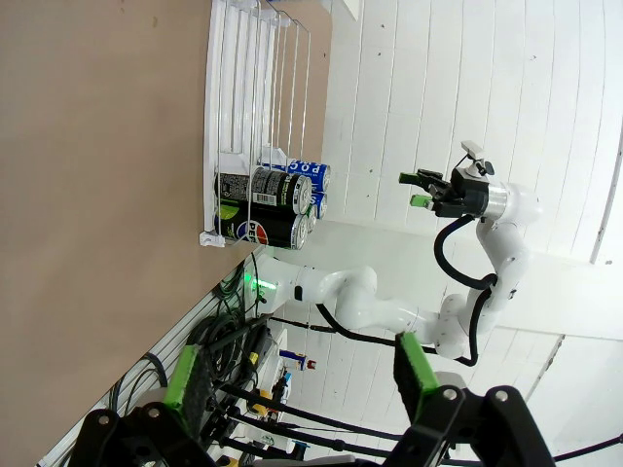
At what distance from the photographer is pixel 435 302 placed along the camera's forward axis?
2.162 metres

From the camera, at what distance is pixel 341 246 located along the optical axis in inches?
86.28

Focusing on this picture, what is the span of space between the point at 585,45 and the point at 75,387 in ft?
8.676

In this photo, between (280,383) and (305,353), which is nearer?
(280,383)

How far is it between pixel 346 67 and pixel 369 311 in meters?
1.490

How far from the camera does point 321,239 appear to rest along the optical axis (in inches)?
86.90

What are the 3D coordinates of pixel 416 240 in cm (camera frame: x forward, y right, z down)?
(206.7, 64.8, 2.2)

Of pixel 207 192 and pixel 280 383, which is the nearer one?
pixel 207 192

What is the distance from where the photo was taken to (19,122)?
197mm

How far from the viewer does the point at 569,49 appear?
149.3 centimetres

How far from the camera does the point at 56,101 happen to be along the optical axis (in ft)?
0.747

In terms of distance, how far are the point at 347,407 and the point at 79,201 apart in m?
2.924

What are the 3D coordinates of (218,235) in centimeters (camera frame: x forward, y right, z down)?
(51.9, -13.7, -0.2)

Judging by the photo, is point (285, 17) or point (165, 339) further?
point (165, 339)

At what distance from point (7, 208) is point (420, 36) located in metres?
2.085

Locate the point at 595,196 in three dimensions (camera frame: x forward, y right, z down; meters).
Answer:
(1.728, 1.850, -0.265)

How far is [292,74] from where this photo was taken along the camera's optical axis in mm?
742

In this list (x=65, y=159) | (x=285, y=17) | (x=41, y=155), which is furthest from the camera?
(x=285, y=17)

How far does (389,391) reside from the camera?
2.589m

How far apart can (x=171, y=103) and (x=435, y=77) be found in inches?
71.71

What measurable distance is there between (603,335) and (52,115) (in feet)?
10.285

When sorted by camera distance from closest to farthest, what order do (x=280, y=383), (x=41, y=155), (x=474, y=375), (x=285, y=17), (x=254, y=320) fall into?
(x=41, y=155) < (x=285, y=17) < (x=254, y=320) < (x=280, y=383) < (x=474, y=375)

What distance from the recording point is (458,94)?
1.787 metres
